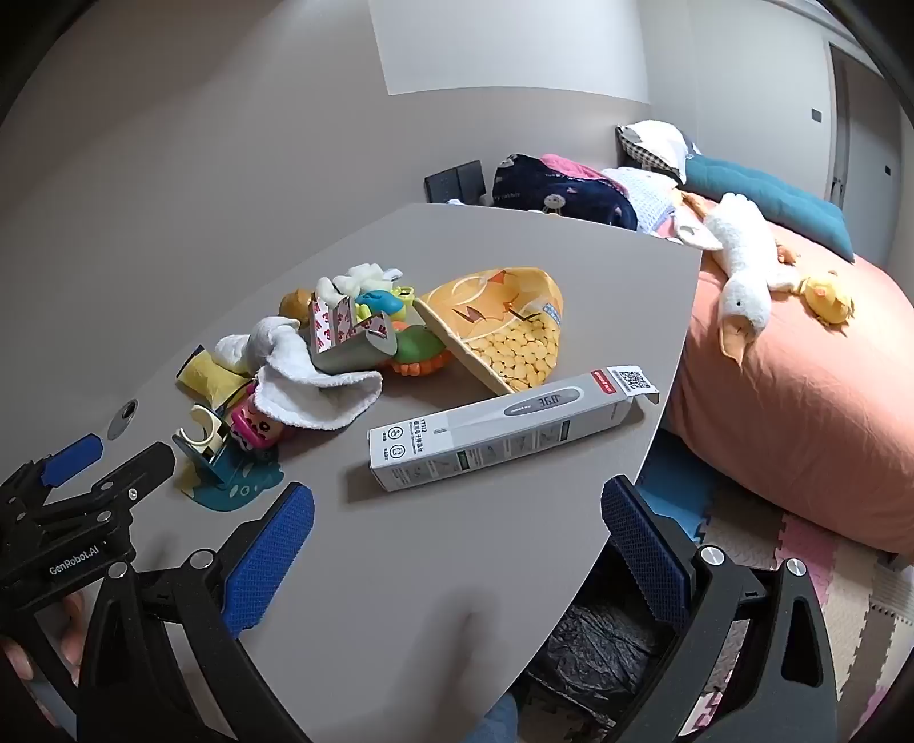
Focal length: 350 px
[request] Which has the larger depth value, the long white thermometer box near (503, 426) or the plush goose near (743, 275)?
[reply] The plush goose.
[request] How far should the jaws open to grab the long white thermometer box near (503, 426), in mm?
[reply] I'd put it at 35 millimetres.
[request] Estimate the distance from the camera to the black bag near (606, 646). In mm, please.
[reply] It's about 582 millimetres away.
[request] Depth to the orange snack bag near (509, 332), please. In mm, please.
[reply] Depth: 222 millimetres.
